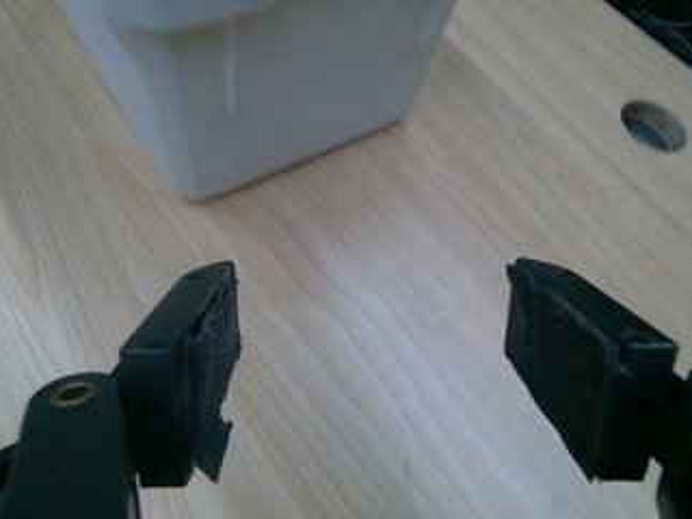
the surface at (461, 312) depth value	25 centimetres
the surface at (533, 312) depth value	9 centimetres
the surface at (569, 264) depth value	27 centimetres
the surface at (158, 381) depth value	7 centimetres
the surface at (221, 42) depth value	17 centimetres
the surface at (197, 299) depth value	8 centimetres
point-to-point distance the surface at (347, 338)–the surface at (533, 312)	15 centimetres
estimated depth of the surface at (347, 338)	23 centimetres
